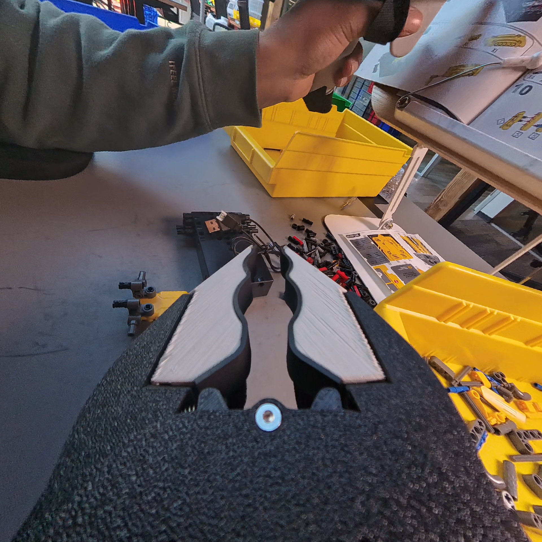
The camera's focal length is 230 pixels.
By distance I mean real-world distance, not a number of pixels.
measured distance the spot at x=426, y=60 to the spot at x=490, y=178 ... 0.140 meters
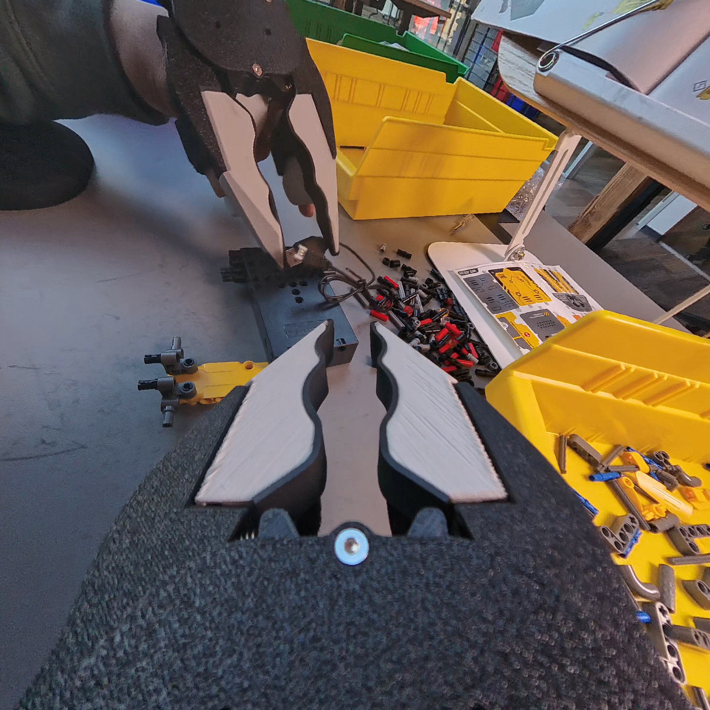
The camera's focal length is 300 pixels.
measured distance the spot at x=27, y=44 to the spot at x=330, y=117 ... 0.193 meters
